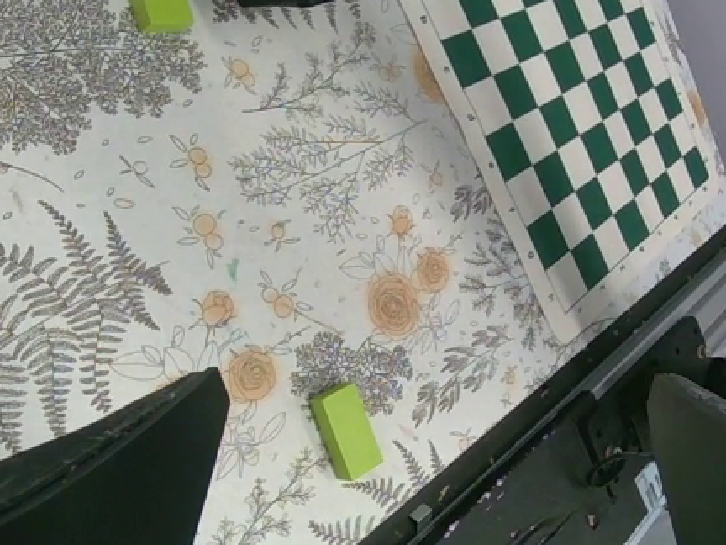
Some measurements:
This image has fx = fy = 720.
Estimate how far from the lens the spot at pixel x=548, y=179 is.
The spot at pixel x=548, y=179 appears at a camera distance of 22.1 inches.
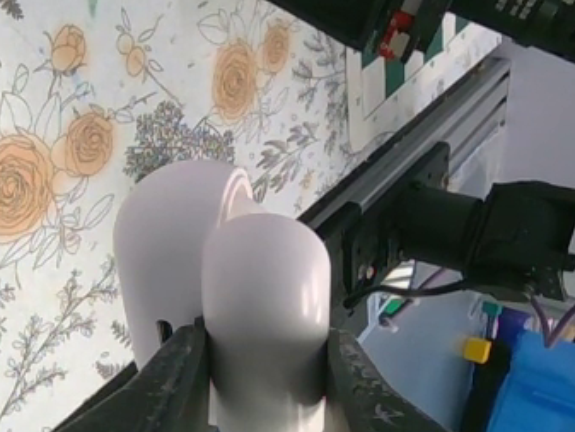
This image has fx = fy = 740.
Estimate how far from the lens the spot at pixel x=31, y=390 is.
The spot at pixel x=31, y=390 appears at a camera distance of 11.9 inches.
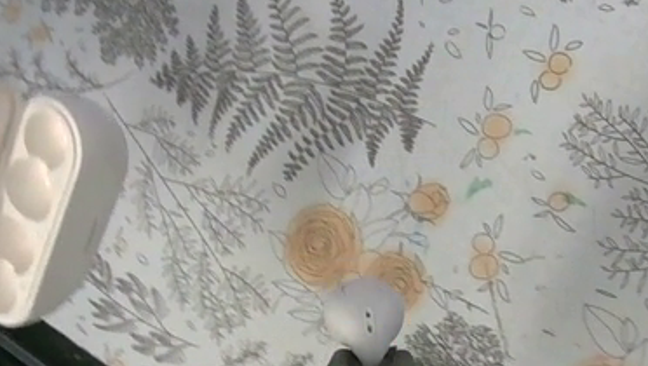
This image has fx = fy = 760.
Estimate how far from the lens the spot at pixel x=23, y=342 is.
The spot at pixel x=23, y=342 appears at a camera distance of 17.4 inches.
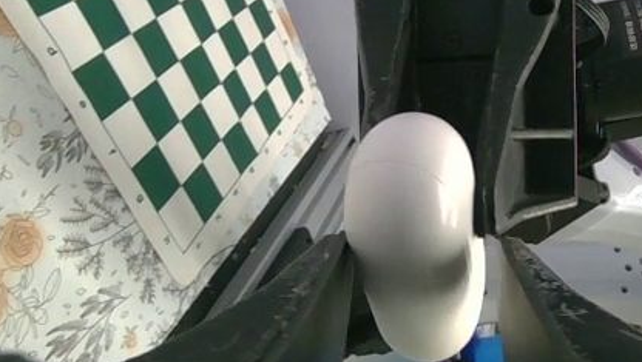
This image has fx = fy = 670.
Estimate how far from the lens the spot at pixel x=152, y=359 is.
The spot at pixel x=152, y=359 appears at a camera distance of 3.3 inches.
